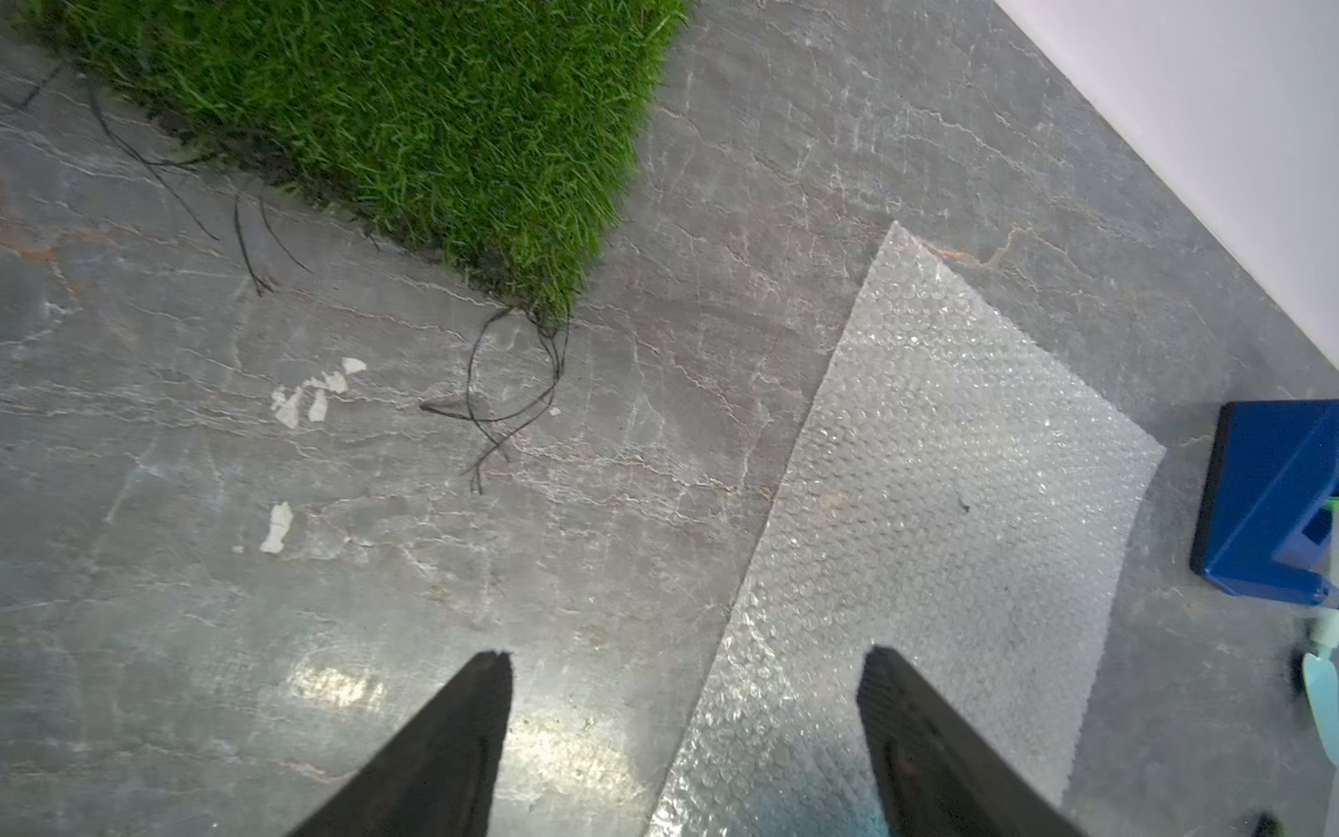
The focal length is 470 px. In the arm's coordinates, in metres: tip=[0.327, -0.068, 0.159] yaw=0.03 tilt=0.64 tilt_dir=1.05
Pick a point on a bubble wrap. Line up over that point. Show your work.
Bubble wrap: pixel (969, 475)
Spot straight below the gripper: (565, 541)
Offset right in the image: about 0.272 m
Offset up in the image: about 0.024 m
Image right, in the arm's axes = (cos(yaw), sin(yaw)) = (cos(0.03), sin(0.03)) = (1.000, 0.030)
Image up, in the arm's axes = (-sin(yaw), cos(yaw)) = (-0.030, 1.000)
Move = offset right * image right + offset up * image up = 0.272 * (1.000, 0.030) + 0.024 * (-0.030, 1.000) = (0.271, 0.032) m
New position = tip + move = (0.327, -0.068) + (0.271, 0.032) = (0.598, -0.036) m
Distance to move = sqrt(0.271^2 + 0.032^2) = 0.273 m
Lined up before moving (within 0.02 m)? 0.273 >= 0.02, so no
